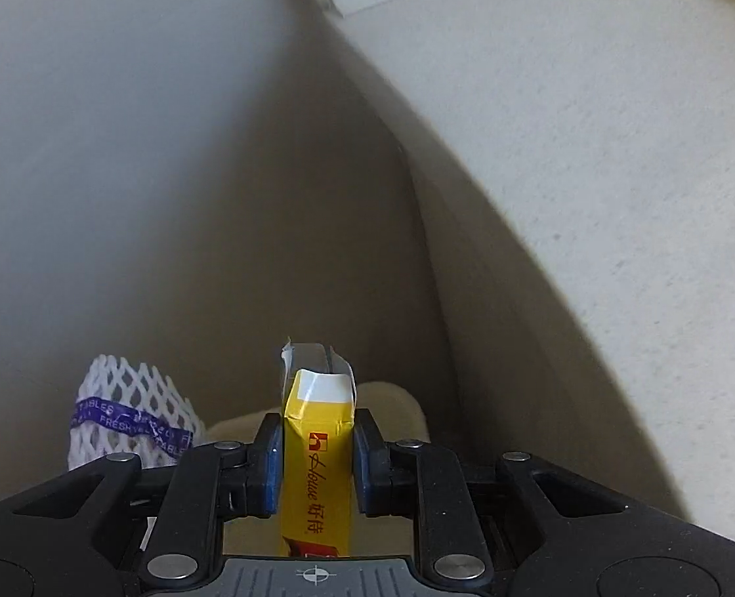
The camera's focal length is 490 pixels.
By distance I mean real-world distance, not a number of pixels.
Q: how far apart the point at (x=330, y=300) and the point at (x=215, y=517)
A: 312 mm
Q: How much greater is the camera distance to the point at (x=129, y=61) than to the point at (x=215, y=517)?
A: 129 mm
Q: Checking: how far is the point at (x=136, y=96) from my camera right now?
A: 211 mm
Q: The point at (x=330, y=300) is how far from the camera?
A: 378 mm
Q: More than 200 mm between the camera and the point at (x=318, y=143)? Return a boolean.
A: True
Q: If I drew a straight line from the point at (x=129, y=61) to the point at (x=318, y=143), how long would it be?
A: 120 mm
